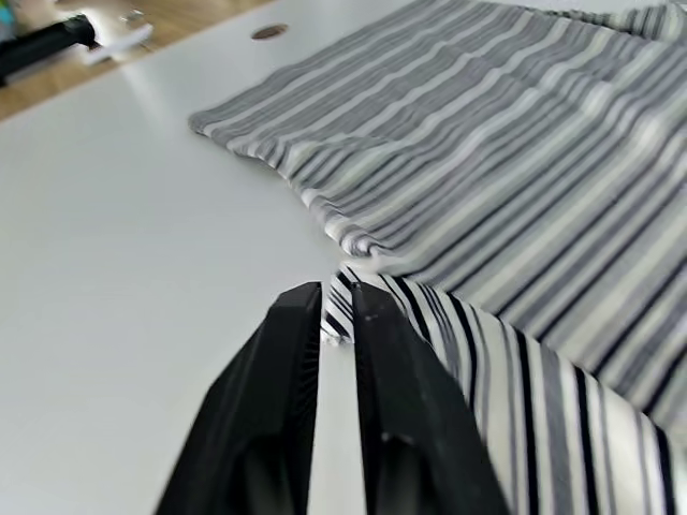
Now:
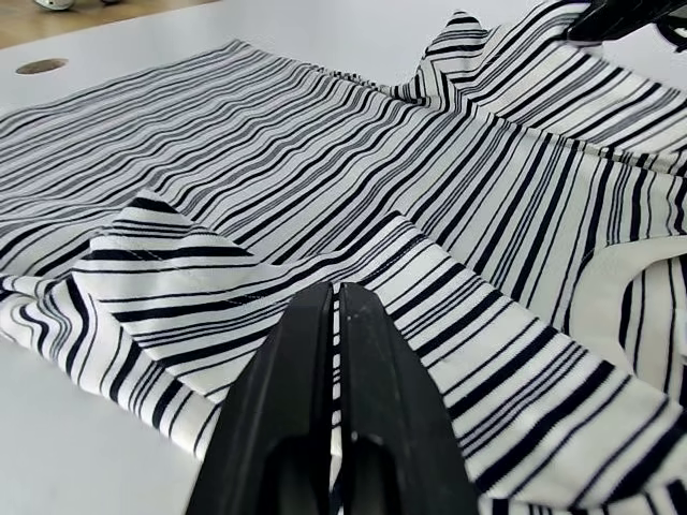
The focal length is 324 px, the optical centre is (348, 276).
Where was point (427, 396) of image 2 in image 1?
on the gripper
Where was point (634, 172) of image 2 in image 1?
out of view
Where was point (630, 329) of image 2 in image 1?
out of view
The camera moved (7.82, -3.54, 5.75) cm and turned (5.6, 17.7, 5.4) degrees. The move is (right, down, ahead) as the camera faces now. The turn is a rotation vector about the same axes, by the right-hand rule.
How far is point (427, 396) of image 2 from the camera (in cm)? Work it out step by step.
Same point in image 1: it moves with the camera, so can't triangulate
Depth ≈ 5.9 cm
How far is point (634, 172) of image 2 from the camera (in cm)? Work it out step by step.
Same point in image 1: out of view, so can't triangulate
Depth ≈ 20.8 cm
